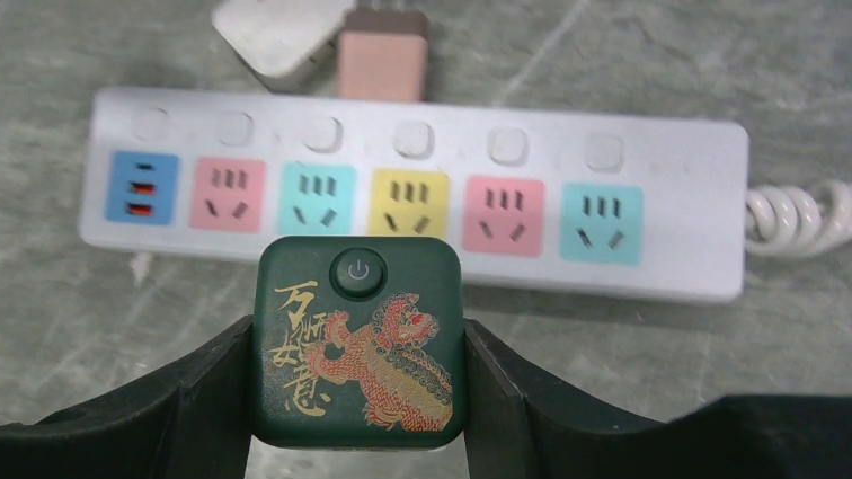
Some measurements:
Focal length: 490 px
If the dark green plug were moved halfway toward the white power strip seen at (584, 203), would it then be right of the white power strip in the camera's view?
no

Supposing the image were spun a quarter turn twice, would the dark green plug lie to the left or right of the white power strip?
right

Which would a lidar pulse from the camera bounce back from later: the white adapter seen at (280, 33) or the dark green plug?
the white adapter

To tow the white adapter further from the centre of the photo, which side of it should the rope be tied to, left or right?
left

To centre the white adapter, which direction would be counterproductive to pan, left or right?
right

